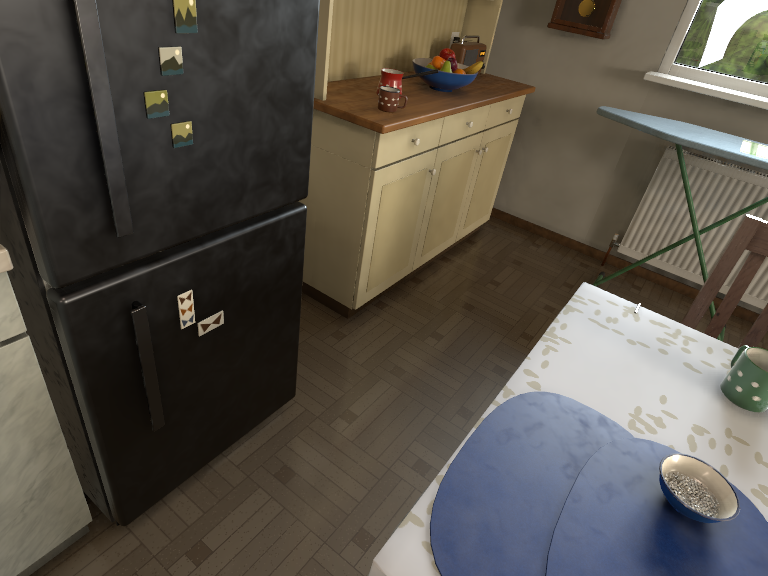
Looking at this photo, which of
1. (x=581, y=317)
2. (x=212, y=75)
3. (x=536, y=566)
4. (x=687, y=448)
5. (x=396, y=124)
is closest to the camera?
(x=536, y=566)

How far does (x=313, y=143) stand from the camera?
1.81 metres

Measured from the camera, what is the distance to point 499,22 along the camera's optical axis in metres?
2.73

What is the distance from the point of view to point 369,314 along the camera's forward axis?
7.065ft

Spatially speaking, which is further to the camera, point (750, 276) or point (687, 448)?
point (750, 276)

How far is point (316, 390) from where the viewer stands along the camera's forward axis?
174.3 centimetres

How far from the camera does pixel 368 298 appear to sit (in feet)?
6.86

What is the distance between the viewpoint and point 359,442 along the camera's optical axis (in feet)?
5.20

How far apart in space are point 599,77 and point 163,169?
8.037ft

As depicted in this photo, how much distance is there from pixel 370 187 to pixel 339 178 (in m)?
0.14

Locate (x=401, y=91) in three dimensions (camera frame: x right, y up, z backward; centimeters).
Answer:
(6.8, 76.3, -188.9)

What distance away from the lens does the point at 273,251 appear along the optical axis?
1192mm

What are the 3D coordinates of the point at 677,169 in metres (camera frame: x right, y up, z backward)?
(1.462, 0.590, -2.422)

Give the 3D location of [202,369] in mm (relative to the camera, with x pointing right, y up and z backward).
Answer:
(-436, -196, -1167)

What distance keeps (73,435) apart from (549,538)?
3.416 feet

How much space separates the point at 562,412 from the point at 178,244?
76.6 cm

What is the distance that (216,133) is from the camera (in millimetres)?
908

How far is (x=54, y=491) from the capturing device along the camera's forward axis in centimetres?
102.4

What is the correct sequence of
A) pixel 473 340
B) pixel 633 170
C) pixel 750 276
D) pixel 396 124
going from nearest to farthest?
pixel 750 276, pixel 396 124, pixel 473 340, pixel 633 170

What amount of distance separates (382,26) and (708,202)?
1783 millimetres

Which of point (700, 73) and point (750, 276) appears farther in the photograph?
point (700, 73)

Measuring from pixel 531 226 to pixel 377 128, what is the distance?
5.848ft

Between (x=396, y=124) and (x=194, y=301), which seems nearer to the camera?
(x=194, y=301)
